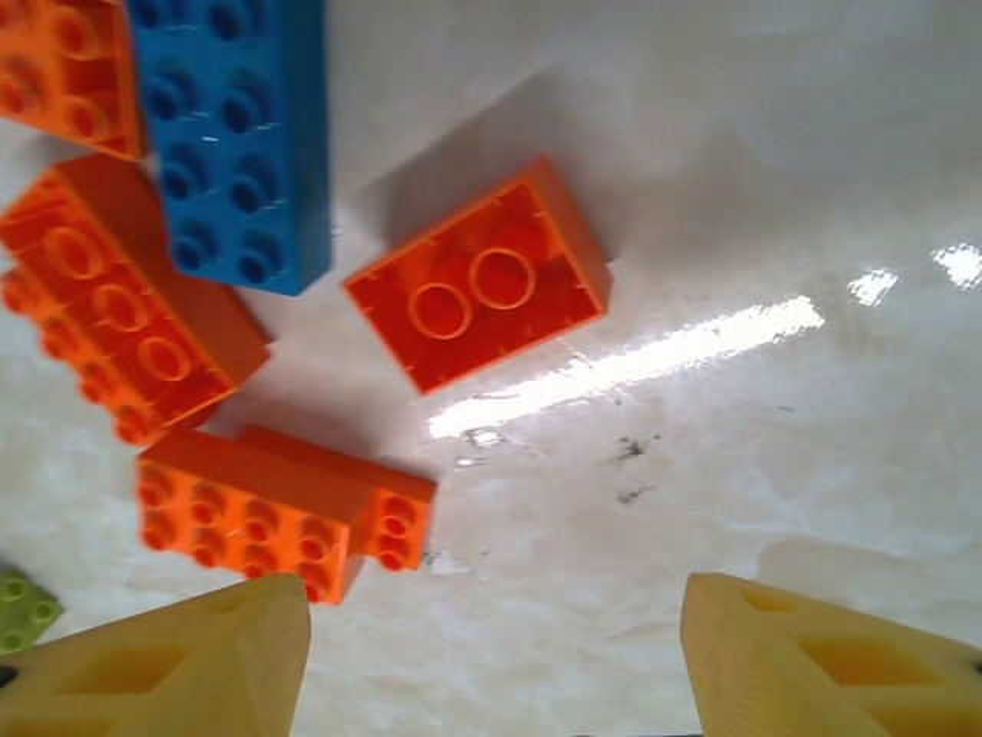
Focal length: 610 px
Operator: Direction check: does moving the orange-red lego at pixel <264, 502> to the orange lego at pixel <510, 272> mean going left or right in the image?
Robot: right
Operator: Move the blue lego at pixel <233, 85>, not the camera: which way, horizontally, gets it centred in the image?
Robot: right
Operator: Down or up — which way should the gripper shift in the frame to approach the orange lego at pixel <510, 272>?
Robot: up
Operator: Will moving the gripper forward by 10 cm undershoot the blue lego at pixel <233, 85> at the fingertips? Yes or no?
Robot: no
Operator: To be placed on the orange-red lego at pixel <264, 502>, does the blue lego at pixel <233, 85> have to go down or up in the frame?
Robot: down
